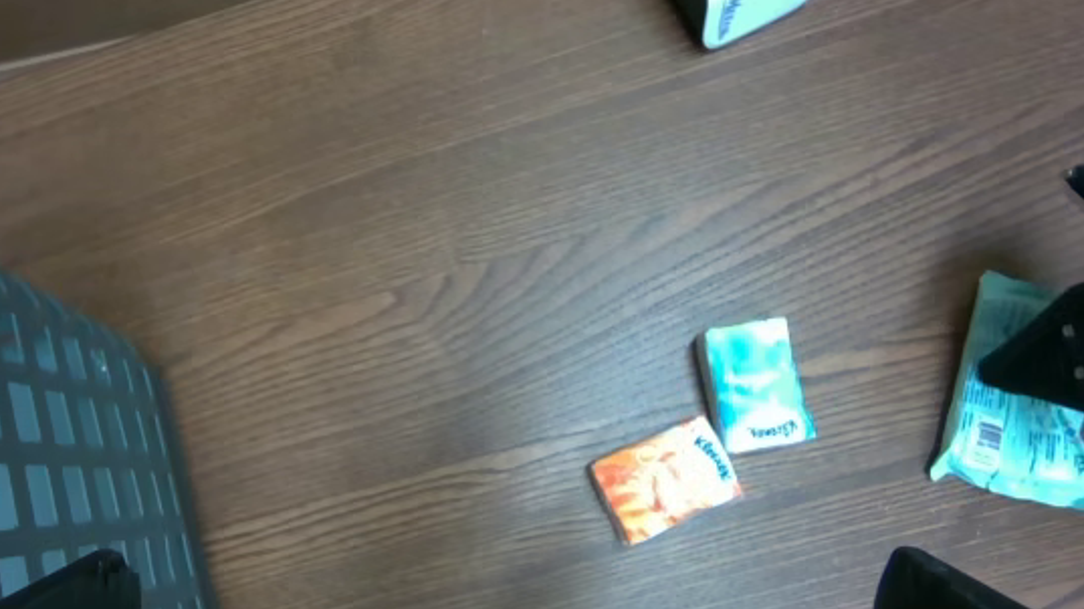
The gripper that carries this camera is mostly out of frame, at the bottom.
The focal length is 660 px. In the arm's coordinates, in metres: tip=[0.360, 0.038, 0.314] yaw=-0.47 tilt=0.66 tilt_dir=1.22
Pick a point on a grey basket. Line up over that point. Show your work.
Grey basket: pixel (9, 458)
Spot straight below the gripper: (526, 511)
Error right in the picture ≈ -0.197 m
Error up in the picture ≈ 0.022 m
Picture right, in the arm's axes = (cos(yaw), sin(yaw)) = (cos(-0.47), sin(-0.47)) = (0.892, -0.453)
Picture up, in the arm's axes = (-sin(yaw), cos(yaw)) = (0.453, 0.892)
Move = error right × picture right + error up × picture up = -0.197 × (0.892, -0.453) + 0.022 × (0.453, 0.892) = (-0.166, 0.109) m
New position = tip + move = (0.360, 0.038) + (-0.166, 0.109) = (0.194, 0.147) m
Length of the move = √((-0.166)² + 0.109²) = 0.199 m
Already lined up (within 0.02 m)? 0.199 ≥ 0.02, so no
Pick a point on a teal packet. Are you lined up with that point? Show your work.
Teal packet: pixel (745, 351)
Spot straight below the gripper: (526, 511)
Error right in the picture ≈ 0.130 m
Error up in the picture ≈ 0.094 m
Picture right, in the arm's axes = (cos(yaw), sin(yaw)) = (cos(-0.47), sin(-0.47)) = (0.892, -0.453)
Picture up, in the arm's axes = (-sin(yaw), cos(yaw)) = (0.453, 0.892)
Move = error right × picture right + error up × picture up = 0.130 × (0.892, -0.453) + 0.094 × (0.453, 0.892) = (0.159, 0.025) m
New position = tip + move = (0.360, 0.038) + (0.159, 0.025) = (0.519, 0.063) m
Length of the move = √(0.159² + 0.025²) = 0.161 m
Lined up (within 0.02 m)? 0.161 ≥ 0.02, so no
